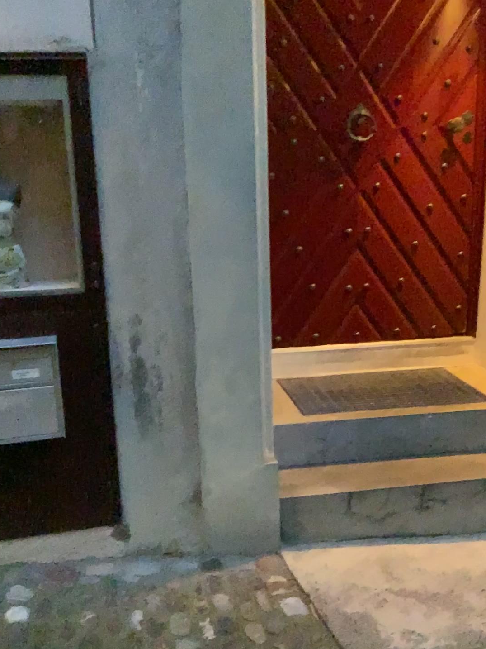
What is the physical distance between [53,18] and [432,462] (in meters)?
1.99

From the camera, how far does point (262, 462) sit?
8.10 feet

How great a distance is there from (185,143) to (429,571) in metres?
1.60

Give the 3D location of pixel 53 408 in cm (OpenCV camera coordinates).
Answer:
(-59, 26, 221)

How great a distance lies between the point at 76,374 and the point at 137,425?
0.87 ft

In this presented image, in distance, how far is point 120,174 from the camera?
2.19m

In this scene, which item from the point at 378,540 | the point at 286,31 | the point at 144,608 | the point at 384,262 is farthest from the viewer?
the point at 384,262

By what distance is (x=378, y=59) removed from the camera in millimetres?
3193

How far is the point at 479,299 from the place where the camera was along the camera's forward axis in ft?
10.9

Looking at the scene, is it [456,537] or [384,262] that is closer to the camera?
[456,537]

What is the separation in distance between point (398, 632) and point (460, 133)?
221 centimetres

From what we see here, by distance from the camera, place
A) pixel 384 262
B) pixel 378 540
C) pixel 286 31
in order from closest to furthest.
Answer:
1. pixel 378 540
2. pixel 286 31
3. pixel 384 262

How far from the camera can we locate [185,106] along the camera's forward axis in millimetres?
2183

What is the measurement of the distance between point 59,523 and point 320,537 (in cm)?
92

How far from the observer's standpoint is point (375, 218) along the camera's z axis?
3337mm

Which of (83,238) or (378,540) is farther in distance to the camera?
(378,540)

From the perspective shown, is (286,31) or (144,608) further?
(286,31)

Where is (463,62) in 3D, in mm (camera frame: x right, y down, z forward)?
(976, -1161, 3249)

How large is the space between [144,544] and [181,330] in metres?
0.76

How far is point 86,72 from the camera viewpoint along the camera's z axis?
2.10 m

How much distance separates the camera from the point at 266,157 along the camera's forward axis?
3150 mm

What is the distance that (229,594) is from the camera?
7.33 feet

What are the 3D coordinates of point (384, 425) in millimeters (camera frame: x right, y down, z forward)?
(559, 397, 2831)
